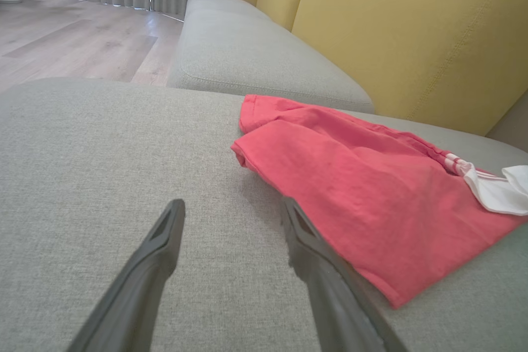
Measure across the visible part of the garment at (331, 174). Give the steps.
Physical size: about 24.9 cm
Edge pixels: (240, 119), (470, 259)
Size in the image = sqrt((470 - 240)^2 + (259 - 119)^2) = 269 px
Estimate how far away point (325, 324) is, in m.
0.068
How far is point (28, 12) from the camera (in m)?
2.058
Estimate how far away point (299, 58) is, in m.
0.697
